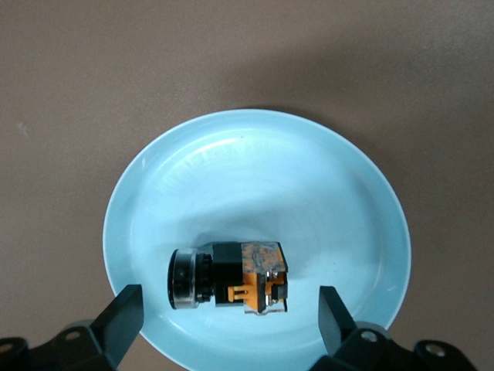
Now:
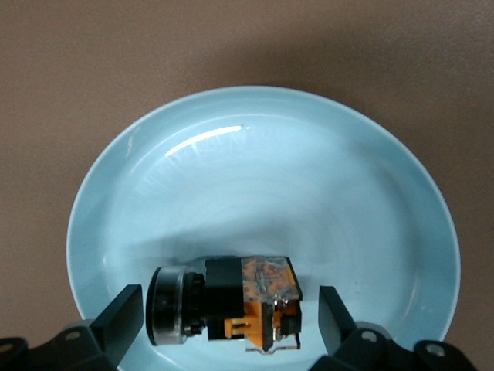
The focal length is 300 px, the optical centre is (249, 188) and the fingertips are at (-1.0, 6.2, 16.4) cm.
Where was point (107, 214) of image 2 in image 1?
[134, 208]
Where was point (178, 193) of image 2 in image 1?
[191, 191]
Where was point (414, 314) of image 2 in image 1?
[379, 290]
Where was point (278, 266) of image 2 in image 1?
[270, 248]
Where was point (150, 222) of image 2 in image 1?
[168, 214]
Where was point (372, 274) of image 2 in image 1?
[346, 256]
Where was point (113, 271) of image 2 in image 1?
[138, 253]
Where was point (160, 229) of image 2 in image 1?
[177, 219]
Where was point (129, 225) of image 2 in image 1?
[151, 216]
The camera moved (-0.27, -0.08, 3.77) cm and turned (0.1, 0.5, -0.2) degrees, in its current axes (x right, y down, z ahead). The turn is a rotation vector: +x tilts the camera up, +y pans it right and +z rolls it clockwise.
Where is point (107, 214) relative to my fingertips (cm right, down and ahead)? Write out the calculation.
Match in image 1: (134, 208)
Lens distortion: small
With the camera's turn undone = (134, 208) rotated by (-0.1, -0.5, 0.2) degrees = (131, 208)
Shift in x = 131 - 107 = 24 px
Pixels from centre = 131 - 249 = -118 px
Depth = (focal length · move right - pixels from centre · move ahead) / shift = (300 · (-0.27) - (-118) · 3.77) / 24 = (-81 - (-444.86)) / 24 = 363.86 / 24 = 15.2 cm
Right of the camera = (x - centre x) · depth / focal length = (107 - 249) · 15.2 / 300 = -7.2 cm
Down from the camera = (y - centre y) · depth / focal length = (214 - 188) · 15.2 / 300 = 1.3 cm
Offset = (right, down, depth) - fingertips = (-7.2, 1.3, 15.2) - (-1.0, 6.2, 16.4) = (-6.2, -4.9, -1.2) cm
Between the fingers? no
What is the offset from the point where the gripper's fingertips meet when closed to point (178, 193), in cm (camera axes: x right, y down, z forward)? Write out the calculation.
Match in image 1: (191, 191)
Lens distortion: small
With the camera's turn undone = (191, 191) rotated by (-0.1, -0.5, 0.2) degrees = (188, 191)
Shift in x = 188 - 178 = 10 px
Pixels from centre = 188 - 249 = -61 px
Depth = (focal length · move right - pixels from centre · move ahead) / shift = (300 · (-0.27) - (-61) · 3.77) / 10 = (-81 - (-229.97)) / 10 = 148.97 / 10 = 14.9 cm
Right of the camera = (x - centre x) · depth / focal length = (178 - 249) · 14.9 / 300 = -3.5 cm
Down from the camera = (y - centre y) · depth / focal length = (193 - 188) · 14.9 / 300 = 0.2 cm
Offset = (right, down, depth) - fingertips = (-3.5, 0.2, 14.9) - (-1.0, 6.2, 16.4) = (-2.5, -6.0, -1.5) cm
Between the fingers? no
